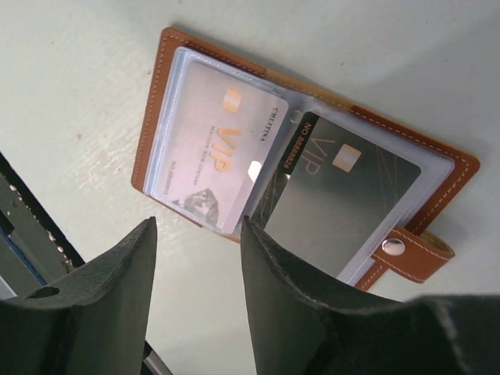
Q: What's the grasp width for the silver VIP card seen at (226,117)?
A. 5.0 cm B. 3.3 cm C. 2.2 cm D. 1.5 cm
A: A
